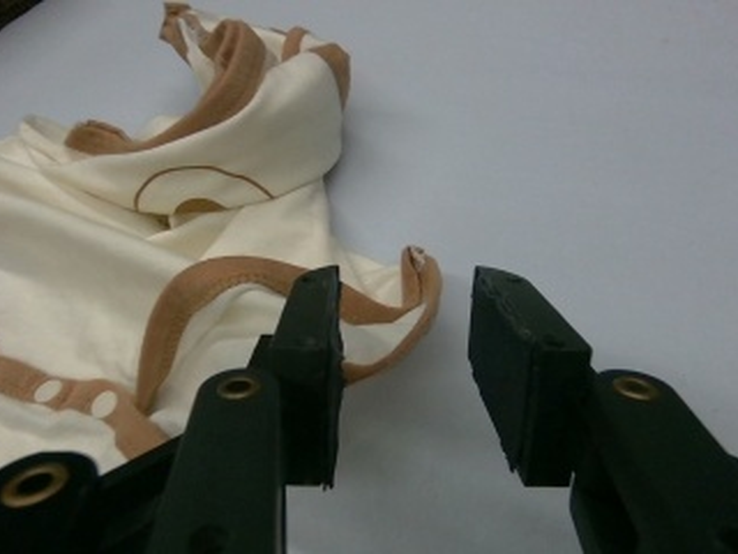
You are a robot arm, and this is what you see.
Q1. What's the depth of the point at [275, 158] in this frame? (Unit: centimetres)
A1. I'd say 18.1 cm.

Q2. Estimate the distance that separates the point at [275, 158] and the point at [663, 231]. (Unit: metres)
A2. Roughly 0.139 m in a straight line.

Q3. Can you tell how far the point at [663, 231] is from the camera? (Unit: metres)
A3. Maybe 0.175 m.

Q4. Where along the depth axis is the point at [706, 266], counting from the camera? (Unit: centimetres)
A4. Somewhere near 16.5 cm.

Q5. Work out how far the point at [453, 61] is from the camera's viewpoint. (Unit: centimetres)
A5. I'd say 25.1 cm.

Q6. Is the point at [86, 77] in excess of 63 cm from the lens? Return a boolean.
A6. False

